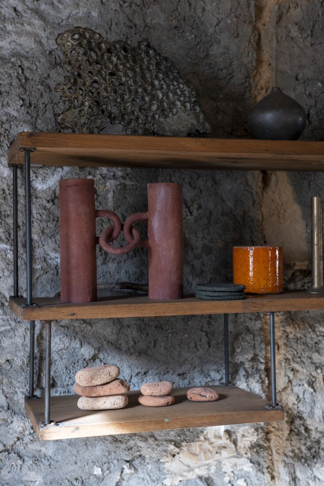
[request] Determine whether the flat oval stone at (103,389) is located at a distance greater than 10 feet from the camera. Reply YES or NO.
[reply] NO.
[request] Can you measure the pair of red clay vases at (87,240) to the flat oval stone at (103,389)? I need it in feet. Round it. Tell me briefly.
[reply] About 1 foot.
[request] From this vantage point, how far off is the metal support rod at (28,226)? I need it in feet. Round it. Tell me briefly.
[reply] 6 feet, roughly.
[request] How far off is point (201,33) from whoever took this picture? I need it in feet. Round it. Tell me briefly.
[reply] Somewhere near 7 feet.
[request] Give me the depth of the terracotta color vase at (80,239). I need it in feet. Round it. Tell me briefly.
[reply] 6 feet.
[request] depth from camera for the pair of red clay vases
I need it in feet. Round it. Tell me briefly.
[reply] Roughly 6 feet from the viewpoint.
